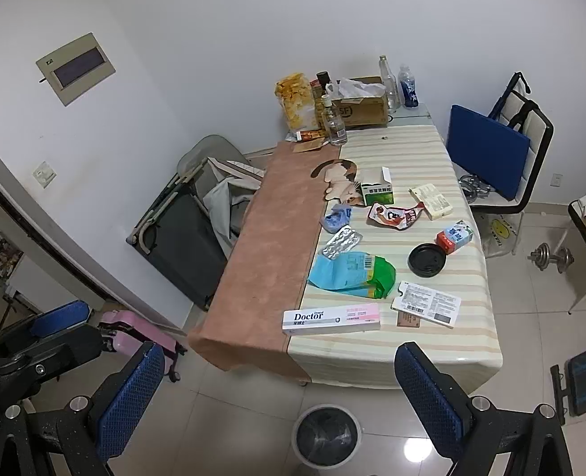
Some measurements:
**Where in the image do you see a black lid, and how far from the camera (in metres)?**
<427, 260>, 0.59 metres

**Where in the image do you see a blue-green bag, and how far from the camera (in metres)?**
<352, 274>, 0.61 metres

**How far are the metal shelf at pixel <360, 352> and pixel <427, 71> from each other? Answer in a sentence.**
I don't see the metal shelf anywhere in the frame.

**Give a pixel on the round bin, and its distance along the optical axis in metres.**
<327, 436>, 0.92 metres

